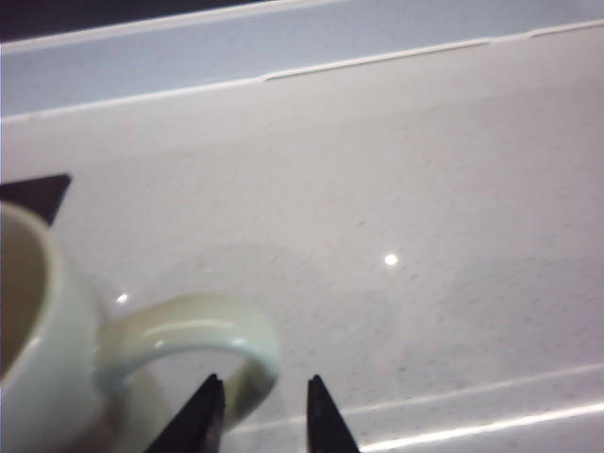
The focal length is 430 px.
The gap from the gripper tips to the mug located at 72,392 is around 39 millimetres.
